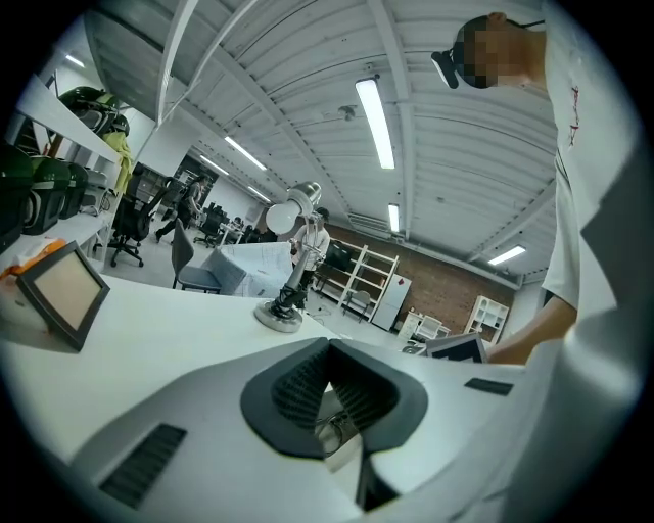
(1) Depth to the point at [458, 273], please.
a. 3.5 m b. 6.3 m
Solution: a
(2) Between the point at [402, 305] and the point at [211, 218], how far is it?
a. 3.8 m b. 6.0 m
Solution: b
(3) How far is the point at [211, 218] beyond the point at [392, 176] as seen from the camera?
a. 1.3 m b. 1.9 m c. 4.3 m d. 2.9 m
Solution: a
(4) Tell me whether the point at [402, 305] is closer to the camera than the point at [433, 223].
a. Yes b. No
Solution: b
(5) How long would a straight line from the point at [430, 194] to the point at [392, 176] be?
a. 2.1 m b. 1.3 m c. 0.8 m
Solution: c
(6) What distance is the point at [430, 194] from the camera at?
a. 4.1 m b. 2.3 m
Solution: b
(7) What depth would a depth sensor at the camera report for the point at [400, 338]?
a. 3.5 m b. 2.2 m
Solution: a
